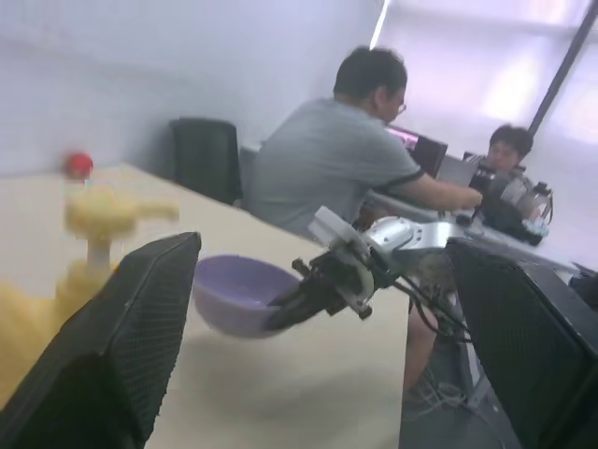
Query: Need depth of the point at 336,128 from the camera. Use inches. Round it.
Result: Around 39in
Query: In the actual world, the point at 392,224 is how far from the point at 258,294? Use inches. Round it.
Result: Around 8in
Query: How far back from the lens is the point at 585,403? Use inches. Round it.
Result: Around 2in
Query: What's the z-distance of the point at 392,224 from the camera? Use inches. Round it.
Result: Around 17in
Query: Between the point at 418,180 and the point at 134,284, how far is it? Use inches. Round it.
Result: Around 40in
